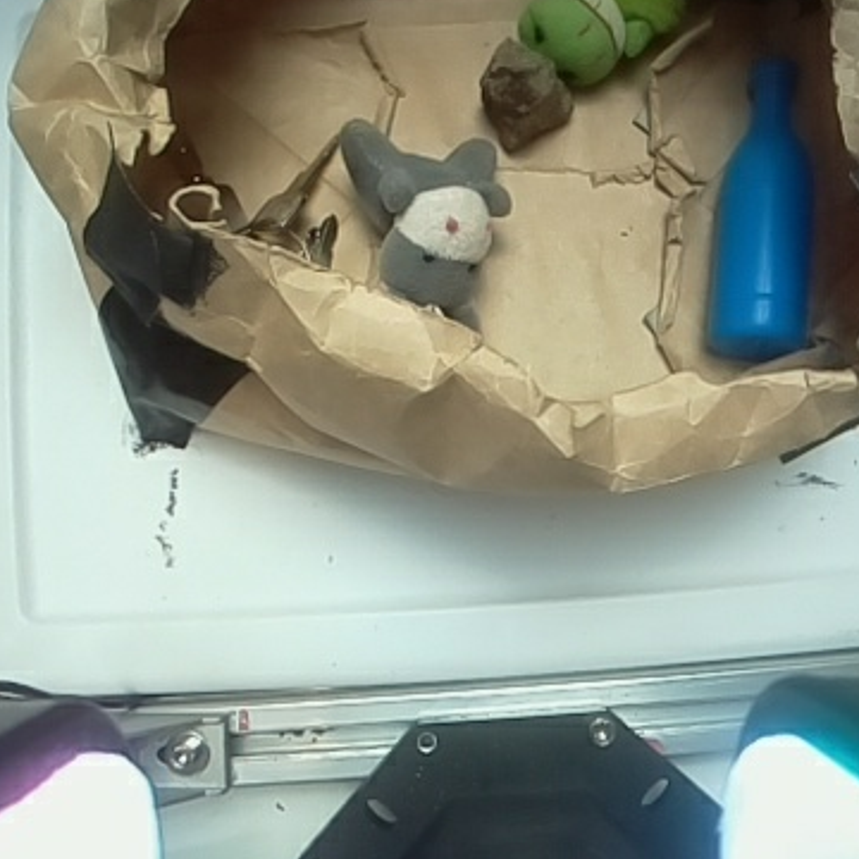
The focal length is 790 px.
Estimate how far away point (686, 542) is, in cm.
28.6
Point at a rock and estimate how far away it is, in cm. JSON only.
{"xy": [526, 96], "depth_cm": 27.6}
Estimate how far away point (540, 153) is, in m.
0.298
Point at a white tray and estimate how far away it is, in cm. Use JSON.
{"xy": [218, 566], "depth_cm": 28.9}
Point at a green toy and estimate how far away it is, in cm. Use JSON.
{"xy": [614, 5], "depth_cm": 27.0}
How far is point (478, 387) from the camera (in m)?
0.184
